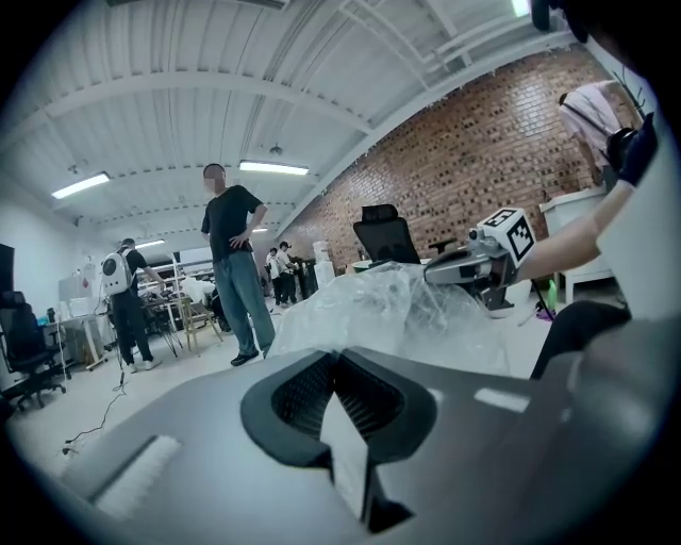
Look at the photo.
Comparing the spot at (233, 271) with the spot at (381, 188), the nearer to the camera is the spot at (233, 271).
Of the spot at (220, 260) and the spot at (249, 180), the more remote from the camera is the spot at (249, 180).
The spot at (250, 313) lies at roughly 45 inches from the camera.
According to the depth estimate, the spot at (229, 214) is 44 inches from the camera.
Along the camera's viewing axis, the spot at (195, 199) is 113 inches out.
